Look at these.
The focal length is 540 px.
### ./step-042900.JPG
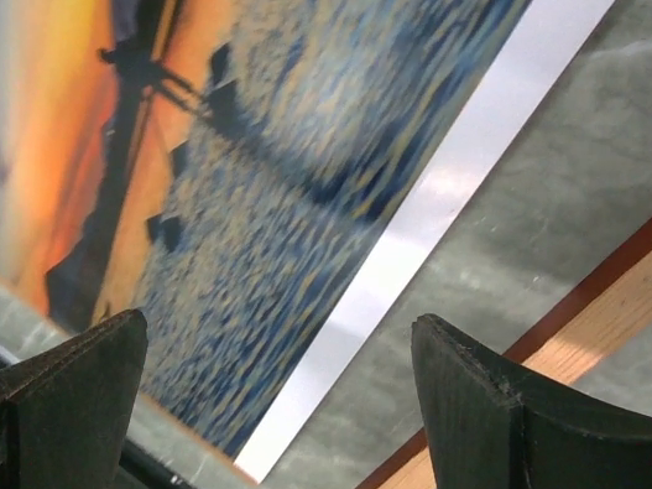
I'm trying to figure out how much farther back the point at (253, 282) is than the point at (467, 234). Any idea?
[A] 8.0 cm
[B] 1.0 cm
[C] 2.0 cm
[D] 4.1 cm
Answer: D
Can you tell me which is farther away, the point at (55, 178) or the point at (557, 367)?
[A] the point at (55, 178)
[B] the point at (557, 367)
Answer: A
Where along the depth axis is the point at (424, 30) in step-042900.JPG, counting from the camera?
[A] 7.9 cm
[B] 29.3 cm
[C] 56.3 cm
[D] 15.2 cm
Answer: D
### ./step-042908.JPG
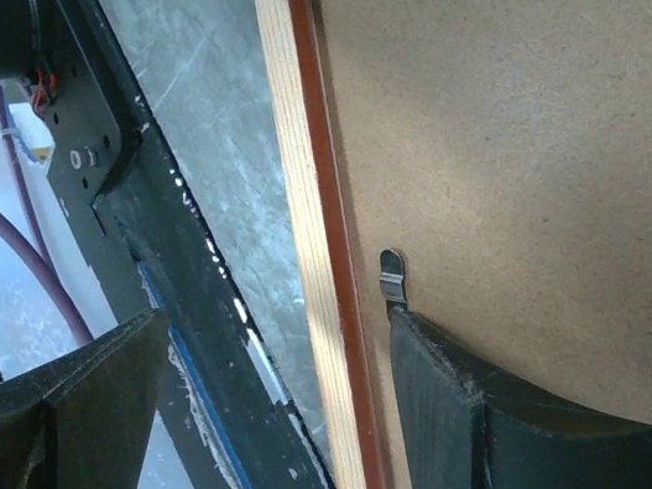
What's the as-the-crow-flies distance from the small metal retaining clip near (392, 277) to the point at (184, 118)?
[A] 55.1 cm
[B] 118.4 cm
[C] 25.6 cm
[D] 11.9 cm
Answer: D
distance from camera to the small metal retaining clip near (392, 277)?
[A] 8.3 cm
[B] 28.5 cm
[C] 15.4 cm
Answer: C
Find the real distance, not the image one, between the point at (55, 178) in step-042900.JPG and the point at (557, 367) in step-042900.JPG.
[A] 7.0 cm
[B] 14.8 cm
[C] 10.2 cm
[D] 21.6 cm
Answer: D
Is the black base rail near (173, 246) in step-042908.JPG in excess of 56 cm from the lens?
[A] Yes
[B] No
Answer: B
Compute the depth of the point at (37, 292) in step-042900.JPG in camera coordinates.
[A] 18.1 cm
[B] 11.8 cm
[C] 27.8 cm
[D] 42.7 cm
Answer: C
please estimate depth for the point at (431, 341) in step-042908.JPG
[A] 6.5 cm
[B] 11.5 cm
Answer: B
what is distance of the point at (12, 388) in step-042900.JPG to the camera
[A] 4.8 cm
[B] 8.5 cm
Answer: B
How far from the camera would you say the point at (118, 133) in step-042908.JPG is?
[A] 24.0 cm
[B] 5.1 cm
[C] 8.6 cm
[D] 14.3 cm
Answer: A
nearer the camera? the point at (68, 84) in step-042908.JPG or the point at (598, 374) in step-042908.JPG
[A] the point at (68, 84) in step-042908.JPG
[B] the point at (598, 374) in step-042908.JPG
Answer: B
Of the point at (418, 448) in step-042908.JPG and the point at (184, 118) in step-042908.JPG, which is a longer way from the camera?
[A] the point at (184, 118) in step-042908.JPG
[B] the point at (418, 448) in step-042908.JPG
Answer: A
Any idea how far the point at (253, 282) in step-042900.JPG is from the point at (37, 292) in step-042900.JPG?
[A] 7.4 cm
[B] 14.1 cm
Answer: B
